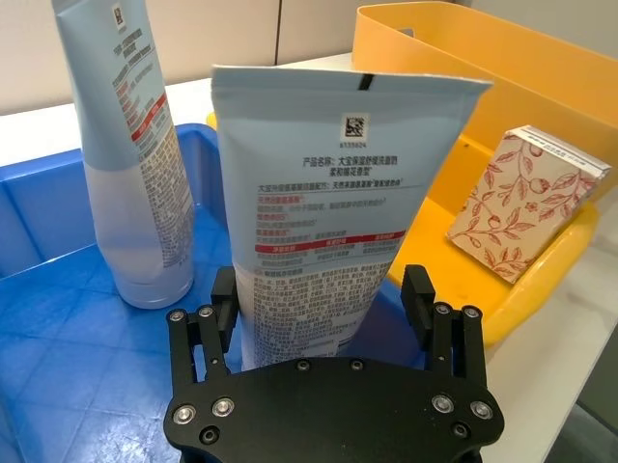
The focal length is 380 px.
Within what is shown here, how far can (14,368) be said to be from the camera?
0.648ft

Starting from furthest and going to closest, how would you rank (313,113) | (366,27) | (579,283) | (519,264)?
(366,27)
(579,283)
(519,264)
(313,113)

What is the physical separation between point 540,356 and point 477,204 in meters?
0.114

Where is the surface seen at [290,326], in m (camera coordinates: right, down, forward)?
(-0.007, 0.036, 0.147)

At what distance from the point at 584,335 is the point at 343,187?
274mm

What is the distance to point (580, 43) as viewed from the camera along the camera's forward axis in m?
0.590

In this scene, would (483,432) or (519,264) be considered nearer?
(483,432)

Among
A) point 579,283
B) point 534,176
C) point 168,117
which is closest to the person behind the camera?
point 168,117

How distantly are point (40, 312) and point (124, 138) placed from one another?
13.6cm

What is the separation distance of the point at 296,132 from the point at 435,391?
0.079m

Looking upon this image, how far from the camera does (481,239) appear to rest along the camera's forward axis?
294 millimetres

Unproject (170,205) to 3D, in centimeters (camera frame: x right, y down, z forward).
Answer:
(-7.0, -1.3, 19.2)

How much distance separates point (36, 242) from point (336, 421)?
0.225 metres

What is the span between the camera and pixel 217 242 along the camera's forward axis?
27.4cm

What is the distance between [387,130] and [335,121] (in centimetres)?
1.4

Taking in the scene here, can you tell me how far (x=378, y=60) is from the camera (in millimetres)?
363

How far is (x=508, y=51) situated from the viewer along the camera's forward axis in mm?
446

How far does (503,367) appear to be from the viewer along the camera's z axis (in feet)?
0.801

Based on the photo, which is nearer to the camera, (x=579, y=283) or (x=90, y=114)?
(x=90, y=114)

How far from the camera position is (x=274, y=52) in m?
0.529

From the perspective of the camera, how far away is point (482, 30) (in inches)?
18.03

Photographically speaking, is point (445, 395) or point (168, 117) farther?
point (168, 117)

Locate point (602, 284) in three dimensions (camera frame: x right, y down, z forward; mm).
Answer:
(246, 43, 315)
